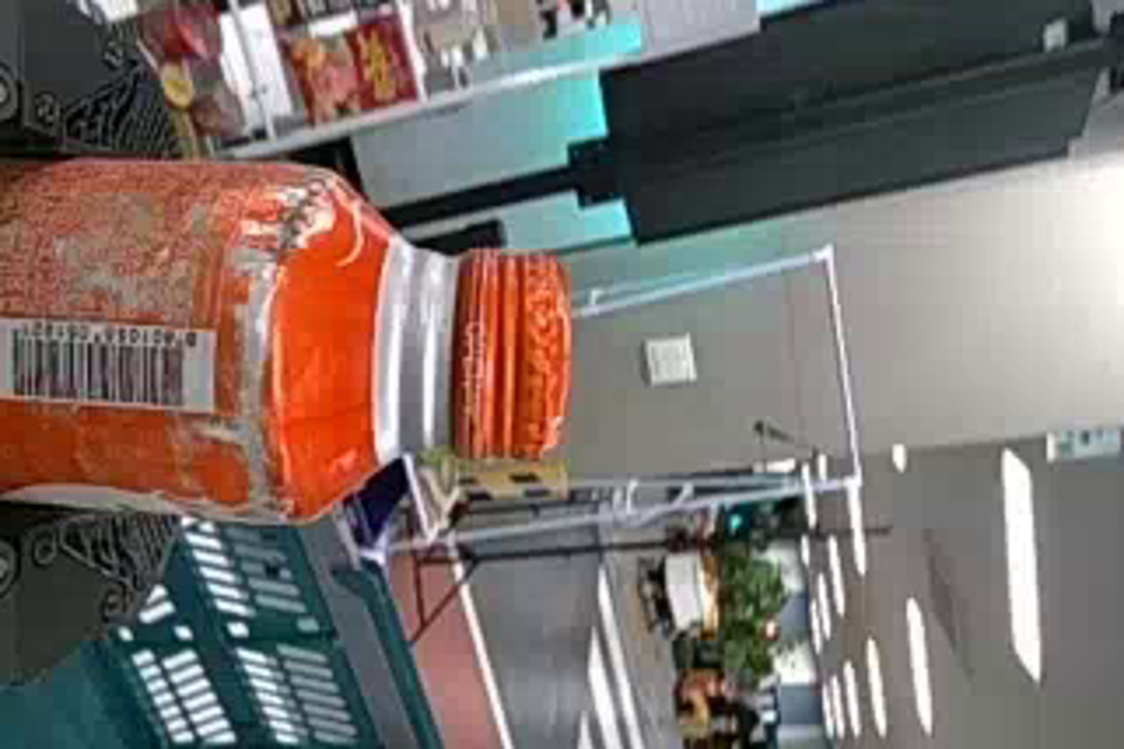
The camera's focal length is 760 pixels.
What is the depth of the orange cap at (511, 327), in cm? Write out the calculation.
Physical span ≈ 3.3 cm
Endpoints: (511, 257), (511, 456)
Span in pixels = 456 − 257 = 199 px
Depth = focal length × physical span / span in pixels = 760 × 3.3 / 199 = 12.6 cm
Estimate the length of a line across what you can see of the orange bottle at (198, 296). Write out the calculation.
Physical span ≈ 5.7 cm
Endpoints: (193, 510), (202, 164)
Span in pixels = √((202 − 193)² + (510 − 164)²) = 346 px
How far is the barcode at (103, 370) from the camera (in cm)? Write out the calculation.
Physical span ≈ 1.2 cm
Endpoints: (101, 404), (106, 327)
Span in pixels = √((106 − 101)² + (404 − 327)²) = 77 px
Depth = focal length × physical span / span in pixels = 760 × 1.2 / 77 = 11.8 cm
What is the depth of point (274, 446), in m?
0.11
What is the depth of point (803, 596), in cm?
443.1
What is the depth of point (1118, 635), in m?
2.84
